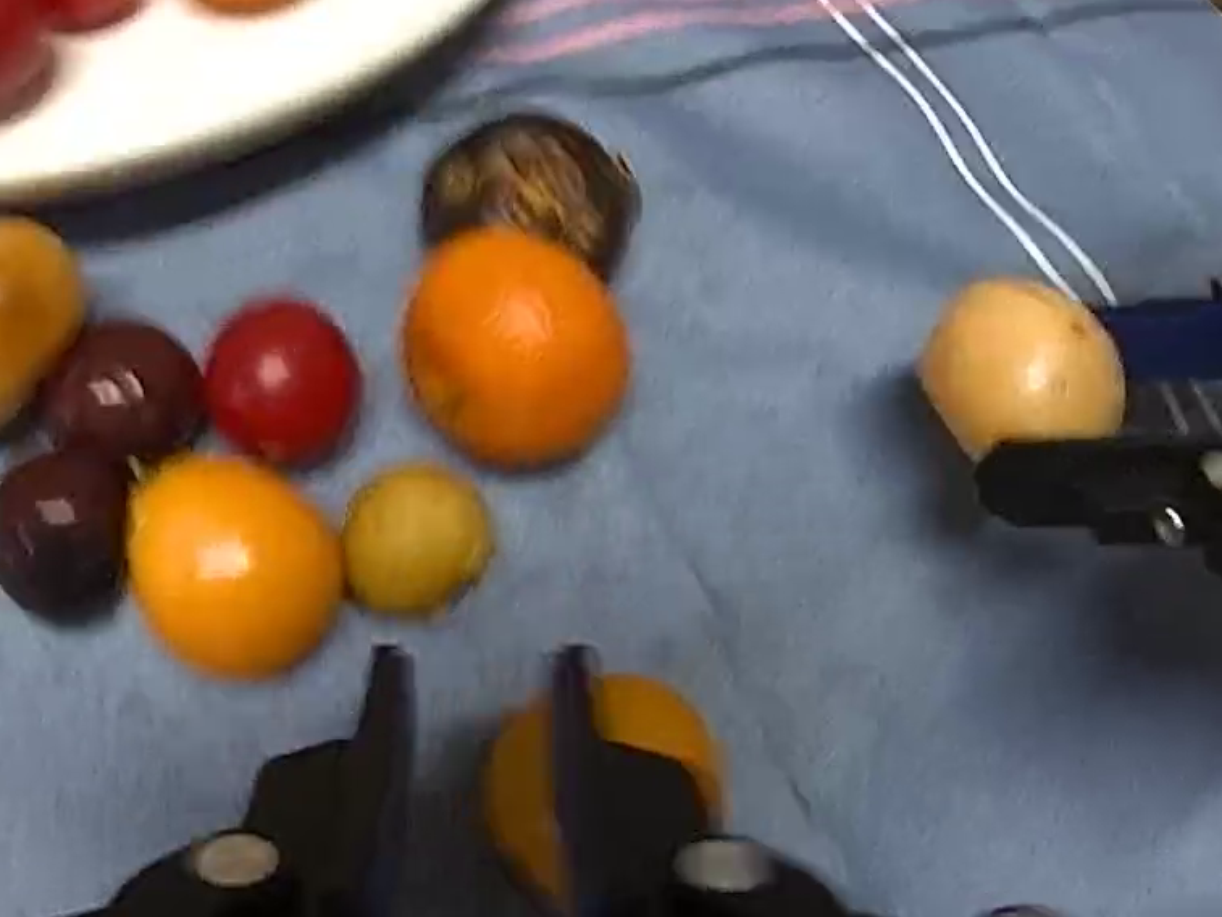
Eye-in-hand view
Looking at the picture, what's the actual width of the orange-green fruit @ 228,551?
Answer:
1.4 in.
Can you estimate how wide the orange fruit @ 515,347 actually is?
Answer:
1.7 in.
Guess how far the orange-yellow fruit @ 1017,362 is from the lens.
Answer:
6.2 in.
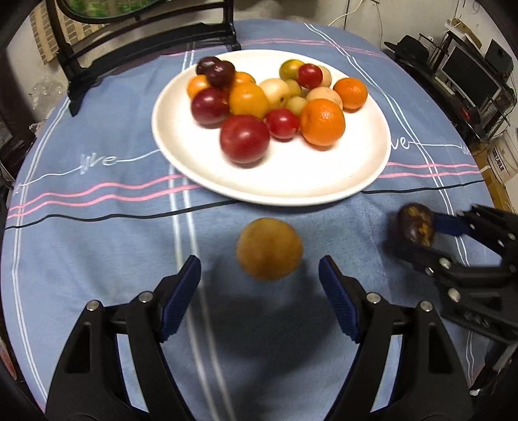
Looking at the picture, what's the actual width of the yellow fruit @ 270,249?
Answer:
1.7 in.
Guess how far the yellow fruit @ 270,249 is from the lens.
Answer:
4.7 in.
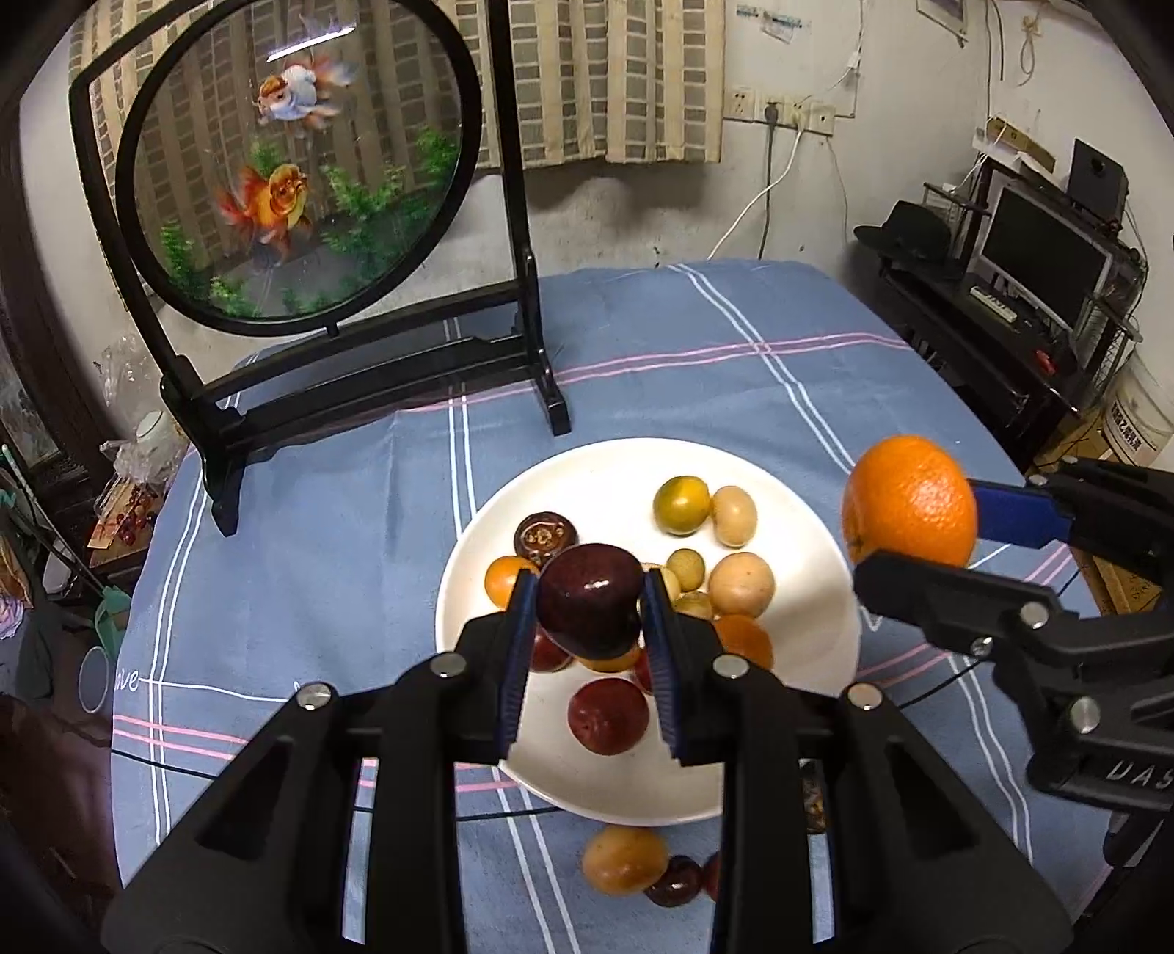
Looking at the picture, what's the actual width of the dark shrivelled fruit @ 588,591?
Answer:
1.0 in.
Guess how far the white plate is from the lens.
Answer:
12.7 in.
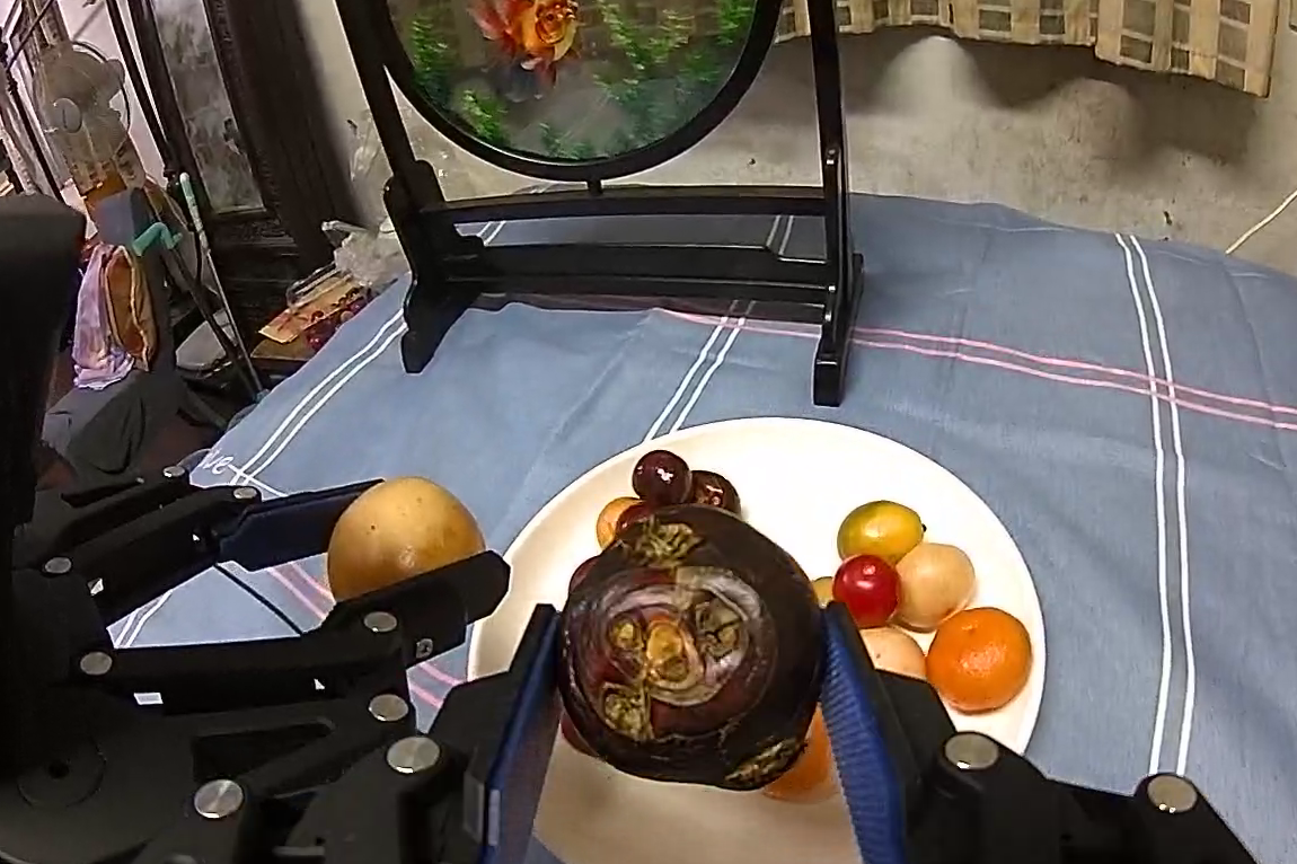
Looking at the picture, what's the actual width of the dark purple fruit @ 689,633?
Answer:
1.6 in.
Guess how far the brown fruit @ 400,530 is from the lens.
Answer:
6.4 in.
